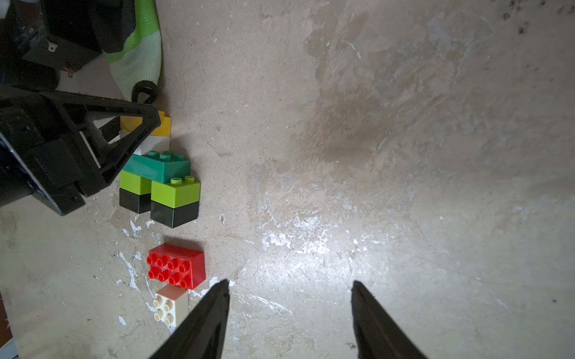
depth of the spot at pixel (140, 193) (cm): 20.4
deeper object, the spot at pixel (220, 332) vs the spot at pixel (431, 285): spot at pixel (431, 285)
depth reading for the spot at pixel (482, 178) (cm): 13.3
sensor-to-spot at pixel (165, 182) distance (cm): 19.3
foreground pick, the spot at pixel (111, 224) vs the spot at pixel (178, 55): spot at pixel (178, 55)
